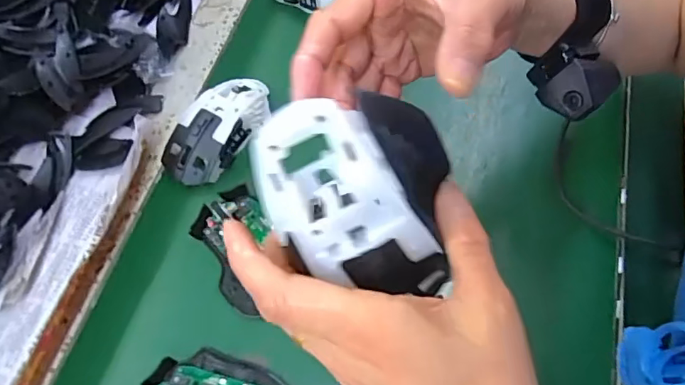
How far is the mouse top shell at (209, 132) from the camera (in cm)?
45.1
